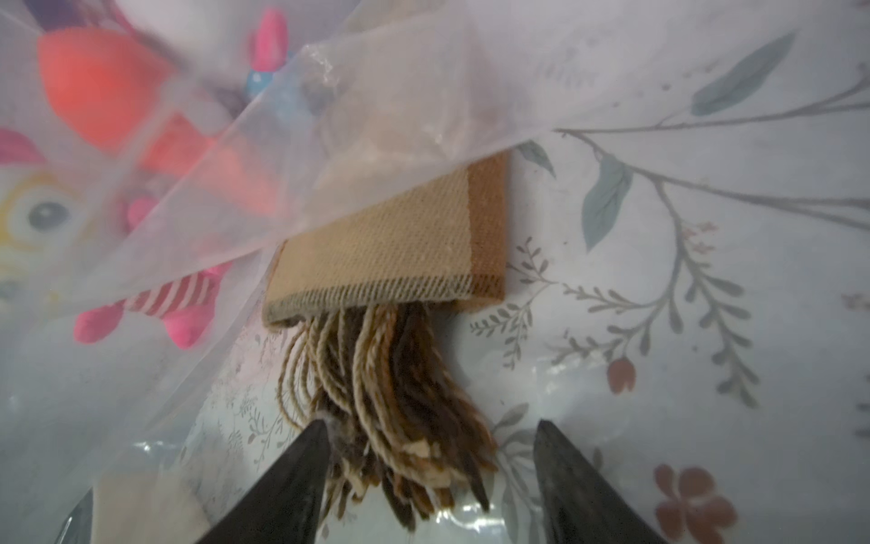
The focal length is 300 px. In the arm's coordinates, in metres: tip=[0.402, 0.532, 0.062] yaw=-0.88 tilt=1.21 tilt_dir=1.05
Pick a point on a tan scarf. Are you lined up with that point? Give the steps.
Tan scarf: pixel (390, 245)
Spot straight below the gripper: (482, 449)
Gap right in the picture ≈ -0.008 m
Gap up in the picture ≈ 0.067 m
Picture right, in the arm's axes = (cos(yaw), sin(yaw)) = (cos(-0.88), sin(-0.88)) = (0.637, -0.771)
Picture up, in the arm's axes = (-sin(yaw), cos(yaw)) = (0.771, 0.637)
Move = gap right × picture right + gap up × picture up = -0.008 × (0.637, -0.771) + 0.067 × (0.771, 0.637) = (0.047, 0.049) m
New position = tip + move = (0.402, 0.532) + (0.047, 0.049) = (0.449, 0.581) m
Distance to move = √(0.047² + 0.049²) = 0.068 m
Lined up (within 0.02 m)? 0.068 ≥ 0.02, so no
